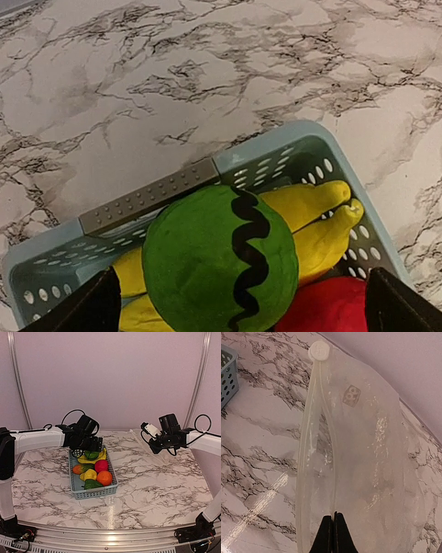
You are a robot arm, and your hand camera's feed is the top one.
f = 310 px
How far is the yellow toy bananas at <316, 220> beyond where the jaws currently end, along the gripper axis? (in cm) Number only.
8.0
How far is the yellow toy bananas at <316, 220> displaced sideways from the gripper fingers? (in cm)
right 4.6
